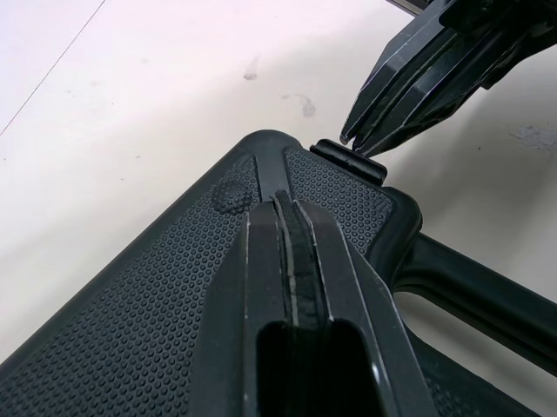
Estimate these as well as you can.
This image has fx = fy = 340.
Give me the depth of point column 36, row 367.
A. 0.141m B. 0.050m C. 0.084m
C
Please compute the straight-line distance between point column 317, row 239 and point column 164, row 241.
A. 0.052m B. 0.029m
A
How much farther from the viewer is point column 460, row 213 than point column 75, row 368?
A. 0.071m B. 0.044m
A
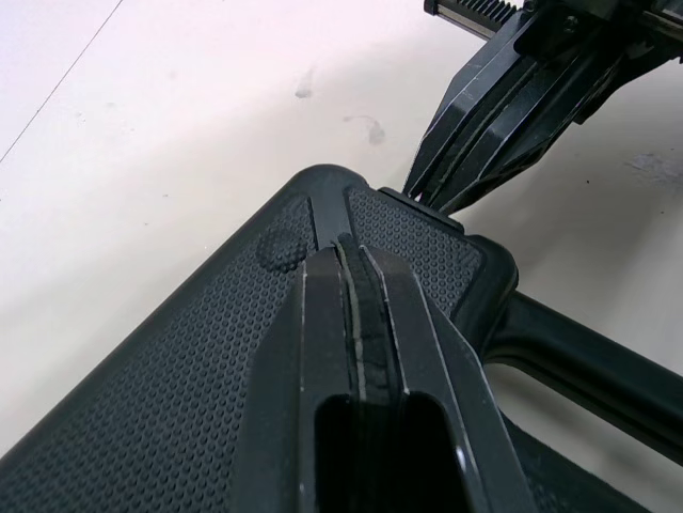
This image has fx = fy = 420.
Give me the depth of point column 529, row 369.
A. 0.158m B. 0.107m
B
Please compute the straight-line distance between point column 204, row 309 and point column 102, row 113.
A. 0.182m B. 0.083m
A
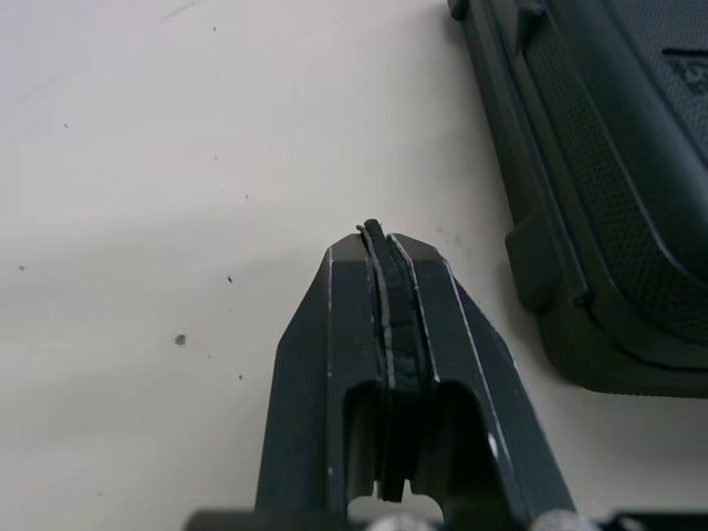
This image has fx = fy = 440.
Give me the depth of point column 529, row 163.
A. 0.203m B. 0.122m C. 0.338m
B
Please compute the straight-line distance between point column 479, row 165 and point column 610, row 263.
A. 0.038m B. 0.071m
B
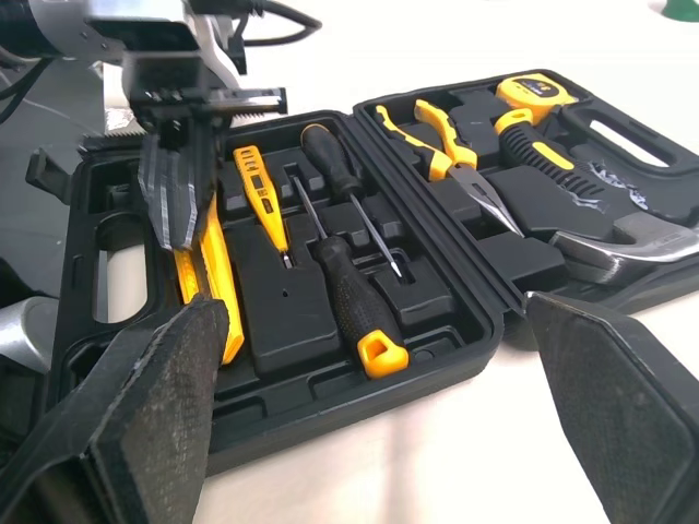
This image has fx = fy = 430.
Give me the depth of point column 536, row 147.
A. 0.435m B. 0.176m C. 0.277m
C
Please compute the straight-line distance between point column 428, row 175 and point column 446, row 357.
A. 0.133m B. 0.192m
A
